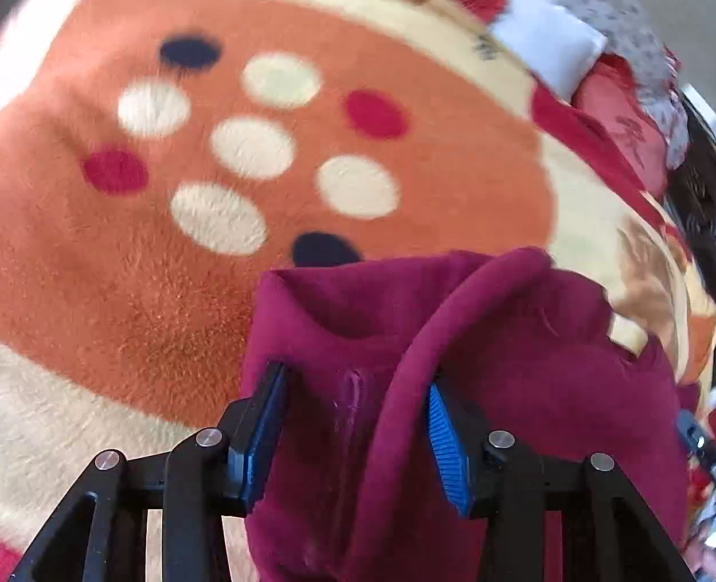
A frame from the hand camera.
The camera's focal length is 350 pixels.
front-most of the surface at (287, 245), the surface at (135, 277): surface at (135, 277)
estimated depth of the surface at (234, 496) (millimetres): 63
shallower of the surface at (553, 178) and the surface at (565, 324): surface at (565, 324)
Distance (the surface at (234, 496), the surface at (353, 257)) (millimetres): 117
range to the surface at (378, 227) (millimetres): 166
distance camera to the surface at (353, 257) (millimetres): 161
